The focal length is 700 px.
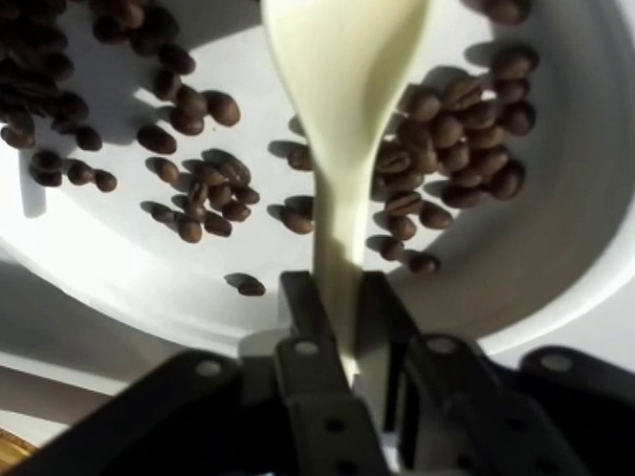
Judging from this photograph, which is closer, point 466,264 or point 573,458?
point 573,458

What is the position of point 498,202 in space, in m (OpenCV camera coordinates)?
(0.050, -0.010, 0.206)

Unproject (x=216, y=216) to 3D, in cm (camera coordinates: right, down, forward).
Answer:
(-3.4, -0.7, 23.3)

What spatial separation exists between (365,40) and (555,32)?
0.143 ft

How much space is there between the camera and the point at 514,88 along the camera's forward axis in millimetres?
173

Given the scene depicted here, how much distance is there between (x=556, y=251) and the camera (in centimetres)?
20.8

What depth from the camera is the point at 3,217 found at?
8.94 inches

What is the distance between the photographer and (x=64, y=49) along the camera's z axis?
18.7 centimetres

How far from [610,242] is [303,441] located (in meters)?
0.127

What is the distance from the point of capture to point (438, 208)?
0.211m

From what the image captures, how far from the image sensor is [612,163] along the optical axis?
0.184 meters

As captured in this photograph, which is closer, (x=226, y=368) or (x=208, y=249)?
(x=226, y=368)

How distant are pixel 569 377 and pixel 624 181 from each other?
7.8 centimetres

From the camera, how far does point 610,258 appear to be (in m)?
0.197

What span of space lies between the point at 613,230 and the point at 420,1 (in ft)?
0.277

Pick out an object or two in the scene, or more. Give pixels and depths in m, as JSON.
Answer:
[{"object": "white spoon", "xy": [340, 66], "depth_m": 0.148}, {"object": "brown coffee beans", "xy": [34, 66], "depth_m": 0.192}]

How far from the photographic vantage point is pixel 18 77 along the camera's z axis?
19.4 centimetres

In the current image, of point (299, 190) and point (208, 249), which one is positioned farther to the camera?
point (208, 249)
